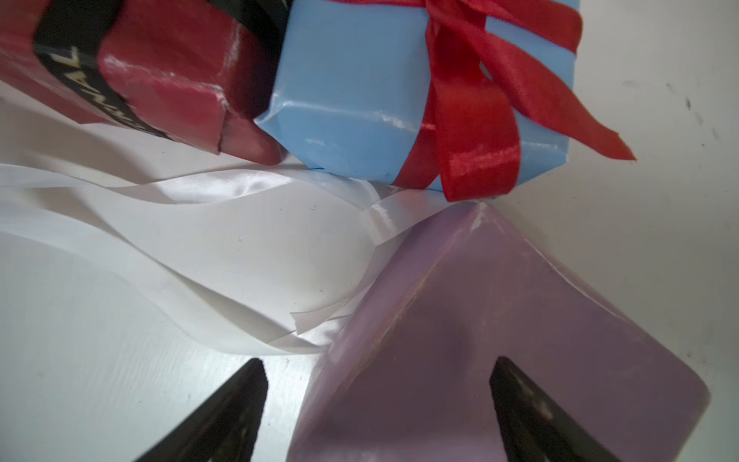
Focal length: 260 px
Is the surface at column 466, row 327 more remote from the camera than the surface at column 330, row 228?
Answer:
No
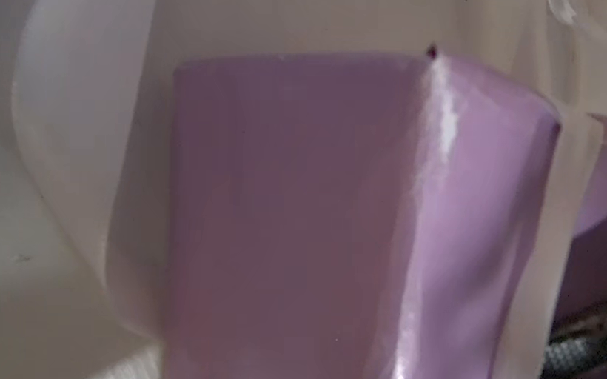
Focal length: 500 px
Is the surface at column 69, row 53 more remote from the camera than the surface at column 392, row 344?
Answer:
Yes
